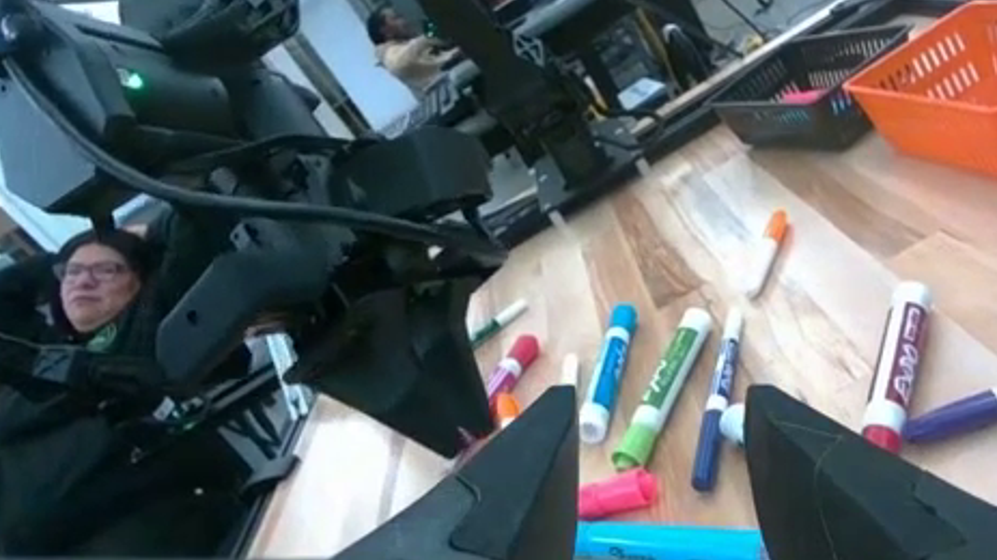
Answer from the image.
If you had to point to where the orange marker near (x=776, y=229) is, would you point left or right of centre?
right
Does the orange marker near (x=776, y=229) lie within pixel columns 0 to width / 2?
no
